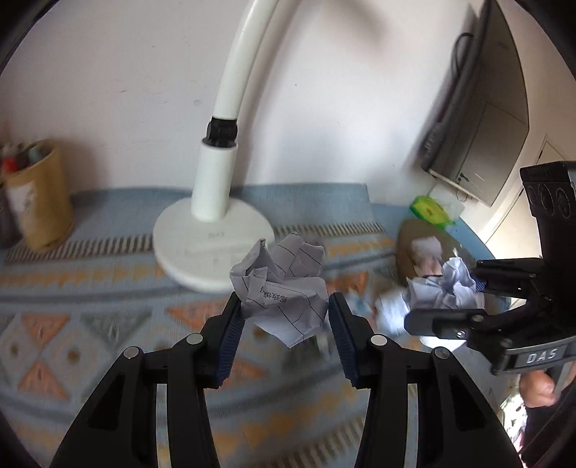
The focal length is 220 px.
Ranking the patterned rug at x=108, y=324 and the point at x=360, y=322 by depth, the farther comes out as the patterned rug at x=108, y=324.
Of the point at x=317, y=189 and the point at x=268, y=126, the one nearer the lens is the point at x=268, y=126.
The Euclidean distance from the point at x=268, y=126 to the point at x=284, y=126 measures 27 mm.
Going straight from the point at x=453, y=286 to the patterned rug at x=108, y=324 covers 302 mm.
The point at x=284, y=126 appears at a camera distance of 300 mm.
